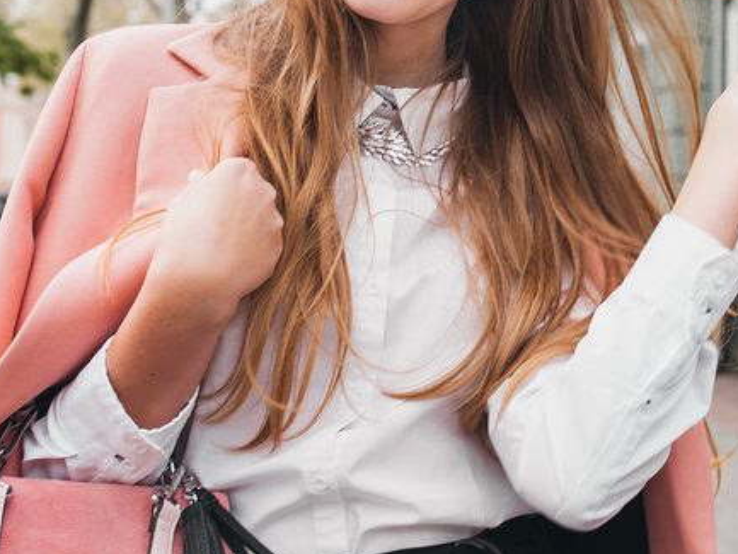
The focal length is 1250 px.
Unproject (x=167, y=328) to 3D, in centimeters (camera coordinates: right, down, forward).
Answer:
(-19, 5, 125)

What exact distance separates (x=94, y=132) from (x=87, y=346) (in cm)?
26

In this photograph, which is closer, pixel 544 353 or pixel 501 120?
pixel 544 353

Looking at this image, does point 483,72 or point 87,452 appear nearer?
point 87,452

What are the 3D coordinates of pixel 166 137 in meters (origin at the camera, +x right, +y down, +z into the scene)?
(-0.23, -0.16, 1.44)

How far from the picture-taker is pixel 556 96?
170 cm

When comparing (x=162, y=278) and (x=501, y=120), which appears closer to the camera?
(x=162, y=278)

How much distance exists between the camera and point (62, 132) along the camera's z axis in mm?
1463

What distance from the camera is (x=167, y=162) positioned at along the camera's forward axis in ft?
4.67

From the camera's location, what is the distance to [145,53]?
151 centimetres

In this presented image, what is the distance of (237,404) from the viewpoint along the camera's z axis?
1383 mm

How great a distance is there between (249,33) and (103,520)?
2.08ft

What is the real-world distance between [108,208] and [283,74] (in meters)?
0.26

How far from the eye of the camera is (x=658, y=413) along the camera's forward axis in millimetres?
1271

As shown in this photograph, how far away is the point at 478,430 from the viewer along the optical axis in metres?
1.46

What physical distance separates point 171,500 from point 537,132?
0.68 m

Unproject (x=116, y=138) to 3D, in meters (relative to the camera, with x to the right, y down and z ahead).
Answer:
(-0.29, -0.16, 1.46)

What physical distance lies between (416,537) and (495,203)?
0.43m

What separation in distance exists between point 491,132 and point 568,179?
0.43 feet

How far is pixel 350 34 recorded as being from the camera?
5.25 ft

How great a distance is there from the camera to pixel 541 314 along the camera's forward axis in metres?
1.46
